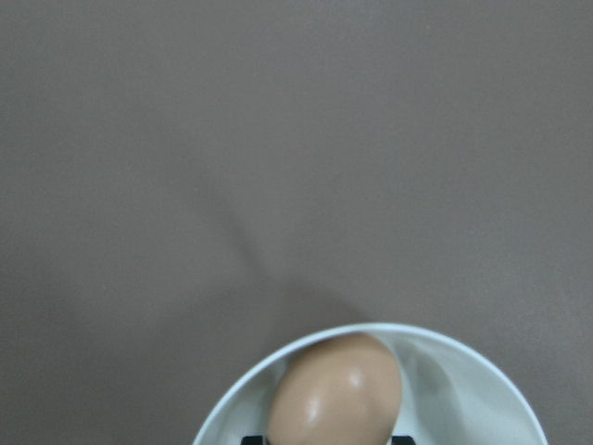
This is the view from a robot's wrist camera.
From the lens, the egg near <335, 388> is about 14.7 centimeters away.
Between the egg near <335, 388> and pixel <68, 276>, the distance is 11.3 centimeters.
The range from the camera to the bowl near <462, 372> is 17.1 centimeters.
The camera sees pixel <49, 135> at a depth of 17.1 centimeters.
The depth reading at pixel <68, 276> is 17.1 centimeters.
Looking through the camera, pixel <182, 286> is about 17.5 centimeters away.
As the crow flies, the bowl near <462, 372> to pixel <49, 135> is 18.9 centimeters.
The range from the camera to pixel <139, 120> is 17.5 centimeters.
